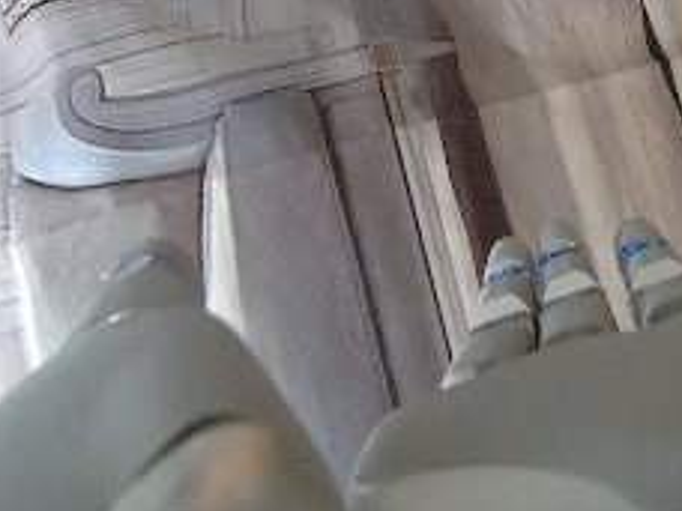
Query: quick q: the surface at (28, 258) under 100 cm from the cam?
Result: Yes
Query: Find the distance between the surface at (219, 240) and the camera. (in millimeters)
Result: Estimated at 520 mm.
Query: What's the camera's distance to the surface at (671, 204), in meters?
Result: I'd say 0.499 m.
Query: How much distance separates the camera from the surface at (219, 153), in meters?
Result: It's 0.523 m away.
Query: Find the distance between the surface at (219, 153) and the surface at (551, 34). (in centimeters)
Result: My estimate is 28.6 cm.
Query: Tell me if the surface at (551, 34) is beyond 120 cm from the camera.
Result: No
